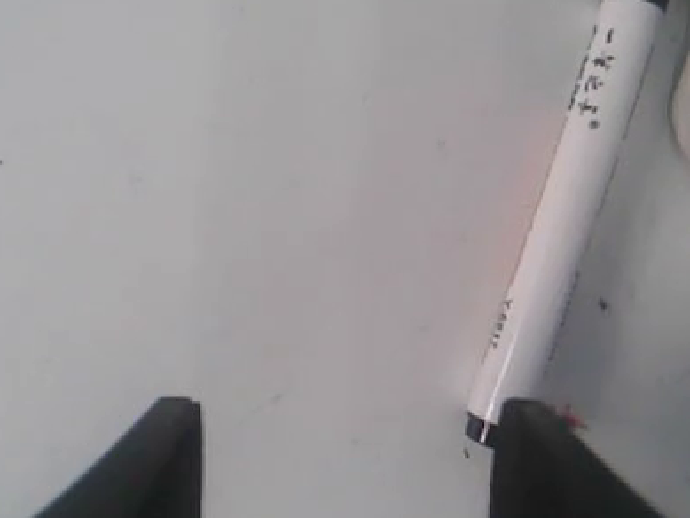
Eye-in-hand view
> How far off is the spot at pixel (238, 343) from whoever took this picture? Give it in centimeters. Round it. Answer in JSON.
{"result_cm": 18}
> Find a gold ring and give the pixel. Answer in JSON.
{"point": null}
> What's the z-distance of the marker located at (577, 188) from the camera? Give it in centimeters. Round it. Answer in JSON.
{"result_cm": 19}
